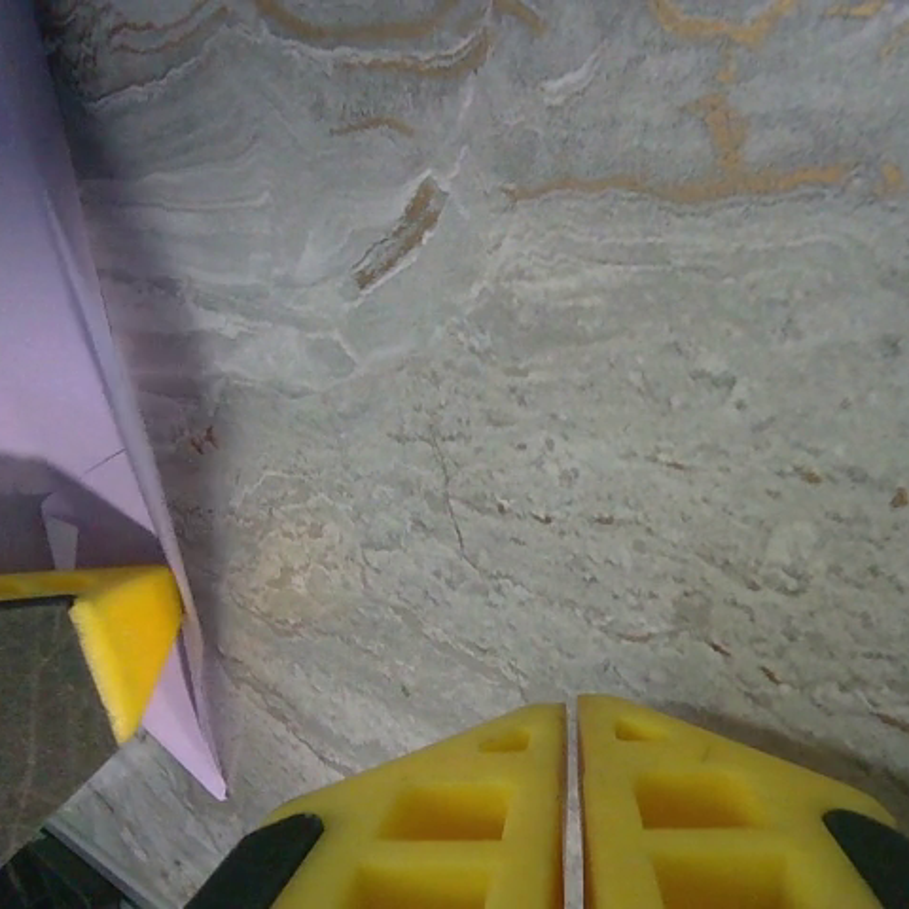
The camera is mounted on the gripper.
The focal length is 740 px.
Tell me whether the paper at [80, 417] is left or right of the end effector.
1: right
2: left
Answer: 2
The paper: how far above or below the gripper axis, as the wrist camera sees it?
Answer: up by 0.2 in
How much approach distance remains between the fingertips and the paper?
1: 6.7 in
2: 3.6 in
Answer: 2
